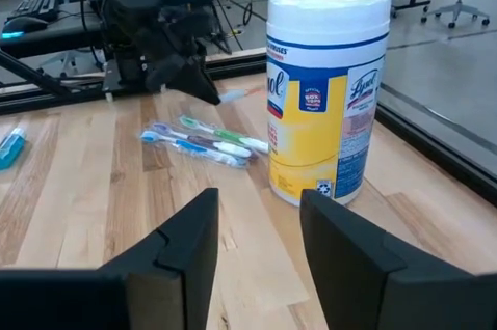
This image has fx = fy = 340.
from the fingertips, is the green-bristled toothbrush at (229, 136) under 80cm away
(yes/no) Yes
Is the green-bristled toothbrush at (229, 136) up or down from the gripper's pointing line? Down
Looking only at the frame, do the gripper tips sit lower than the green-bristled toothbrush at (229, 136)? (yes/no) Yes
